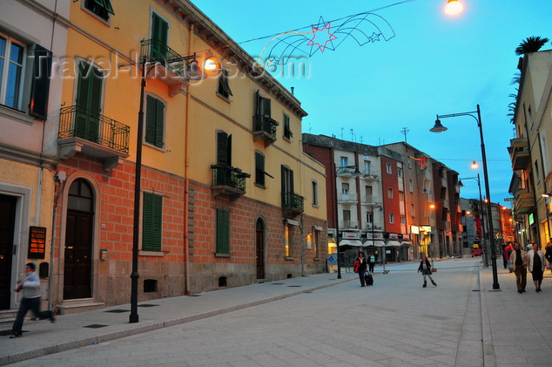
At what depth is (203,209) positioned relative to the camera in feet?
64.7

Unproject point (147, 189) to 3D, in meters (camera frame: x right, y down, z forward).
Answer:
(-4.49, 0.21, 16.36)

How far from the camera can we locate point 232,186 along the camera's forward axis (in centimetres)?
2124

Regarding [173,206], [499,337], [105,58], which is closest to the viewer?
[499,337]

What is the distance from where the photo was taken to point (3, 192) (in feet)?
36.5

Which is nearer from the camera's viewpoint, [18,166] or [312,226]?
[18,166]

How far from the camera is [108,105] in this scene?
14.8 m

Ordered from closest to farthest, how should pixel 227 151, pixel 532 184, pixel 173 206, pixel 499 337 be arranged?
1. pixel 499 337
2. pixel 173 206
3. pixel 227 151
4. pixel 532 184

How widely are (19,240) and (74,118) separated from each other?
12.0 ft

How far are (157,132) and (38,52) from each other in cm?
538

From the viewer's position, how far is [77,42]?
13.8 metres

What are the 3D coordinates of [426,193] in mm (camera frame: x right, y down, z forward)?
(23334, 1485, 72179)

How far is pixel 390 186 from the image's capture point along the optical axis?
62022 millimetres

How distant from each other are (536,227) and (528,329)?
26017 millimetres

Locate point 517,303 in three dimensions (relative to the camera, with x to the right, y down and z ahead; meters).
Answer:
(6.69, 3.33, 12.88)

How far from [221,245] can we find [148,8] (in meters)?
10.2

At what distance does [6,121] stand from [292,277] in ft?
65.3

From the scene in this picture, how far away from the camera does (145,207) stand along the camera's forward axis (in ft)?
53.3

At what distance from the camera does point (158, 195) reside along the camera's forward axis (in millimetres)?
16875

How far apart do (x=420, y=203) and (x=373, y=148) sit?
1613cm

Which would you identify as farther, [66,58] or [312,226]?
[312,226]

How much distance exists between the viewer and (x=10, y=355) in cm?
740

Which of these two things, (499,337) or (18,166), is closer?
(499,337)
